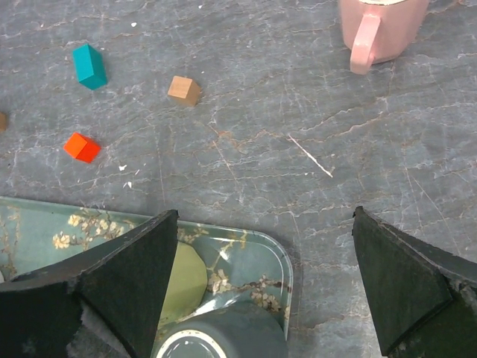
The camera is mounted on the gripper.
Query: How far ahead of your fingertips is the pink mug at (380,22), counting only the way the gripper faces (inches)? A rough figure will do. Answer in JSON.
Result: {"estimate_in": 7}
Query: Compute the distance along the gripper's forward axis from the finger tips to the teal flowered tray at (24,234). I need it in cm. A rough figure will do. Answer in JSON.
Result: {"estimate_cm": 12}
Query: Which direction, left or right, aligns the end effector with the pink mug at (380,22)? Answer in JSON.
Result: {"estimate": "right"}
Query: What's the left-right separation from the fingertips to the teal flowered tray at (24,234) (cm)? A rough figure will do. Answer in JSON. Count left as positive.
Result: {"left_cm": 31}
